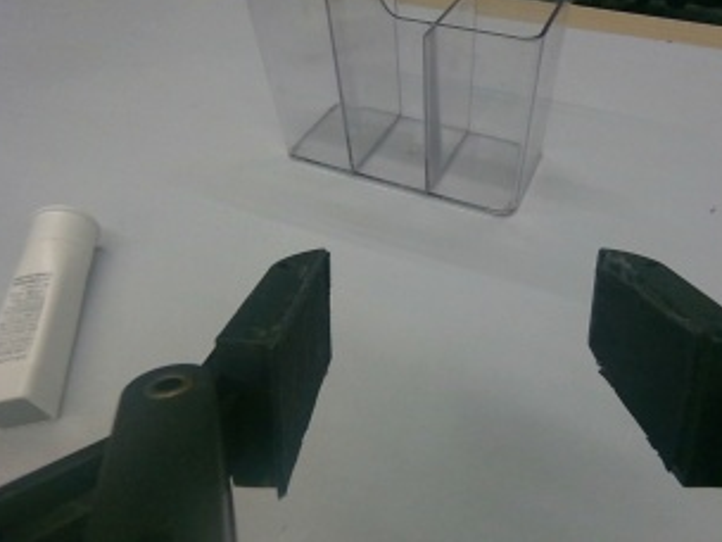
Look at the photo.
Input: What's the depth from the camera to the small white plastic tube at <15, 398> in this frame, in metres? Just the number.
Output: 0.169
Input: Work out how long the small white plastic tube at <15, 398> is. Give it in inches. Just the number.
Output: 3.4
